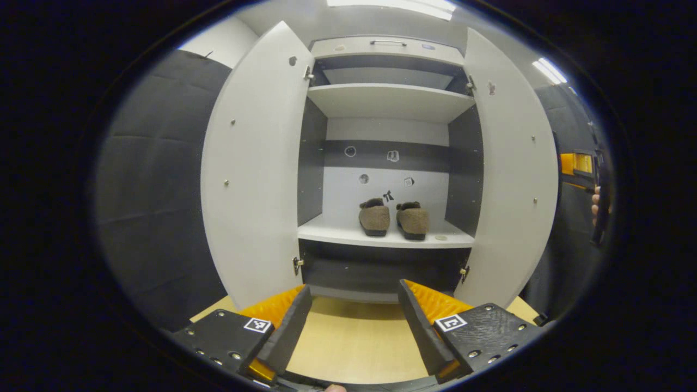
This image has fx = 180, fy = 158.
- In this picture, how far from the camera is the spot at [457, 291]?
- 384 millimeters.
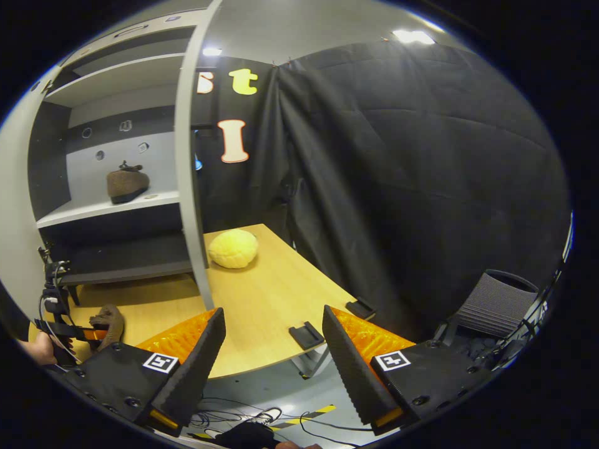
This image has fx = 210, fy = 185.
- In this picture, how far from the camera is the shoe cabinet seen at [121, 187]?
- 300 millimeters.
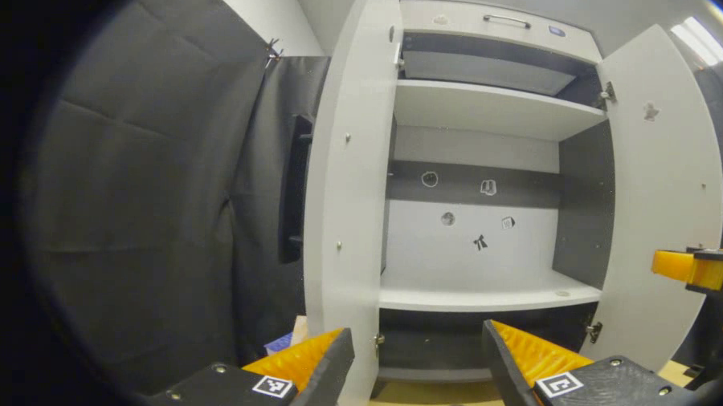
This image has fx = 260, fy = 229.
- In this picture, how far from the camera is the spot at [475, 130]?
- 640 millimeters.
